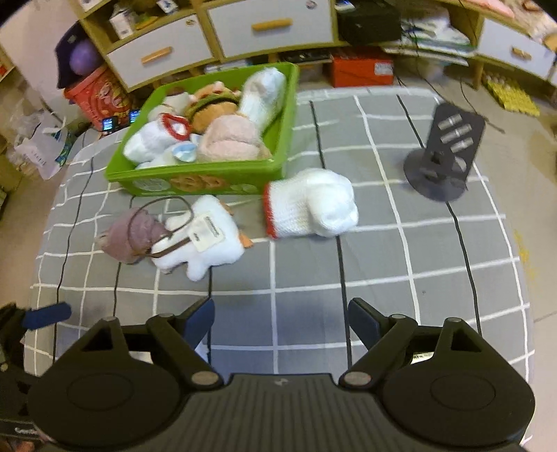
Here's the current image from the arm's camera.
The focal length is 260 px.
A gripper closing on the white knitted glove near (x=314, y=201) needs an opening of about 8.6 cm.
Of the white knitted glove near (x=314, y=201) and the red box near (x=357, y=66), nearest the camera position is the white knitted glove.
